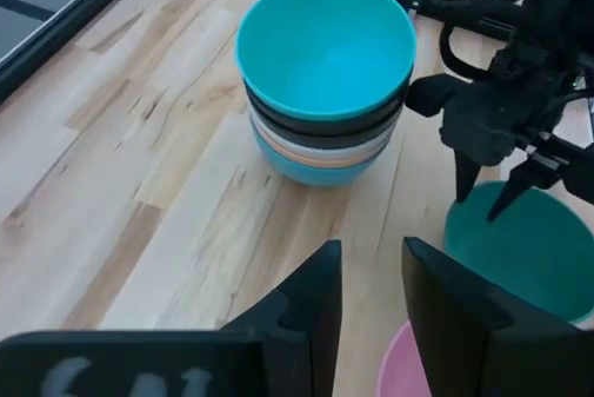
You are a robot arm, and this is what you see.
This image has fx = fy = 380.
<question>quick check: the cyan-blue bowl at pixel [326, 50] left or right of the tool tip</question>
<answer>left</answer>
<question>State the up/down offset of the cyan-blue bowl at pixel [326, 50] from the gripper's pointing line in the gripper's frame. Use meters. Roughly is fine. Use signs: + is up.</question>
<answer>0.06</answer>
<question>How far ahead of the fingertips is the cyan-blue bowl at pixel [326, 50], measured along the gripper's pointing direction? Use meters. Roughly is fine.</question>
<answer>0.29</answer>
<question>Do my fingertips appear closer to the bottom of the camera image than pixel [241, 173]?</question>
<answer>yes</answer>
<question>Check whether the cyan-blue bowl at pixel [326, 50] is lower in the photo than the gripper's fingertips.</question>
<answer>no</answer>
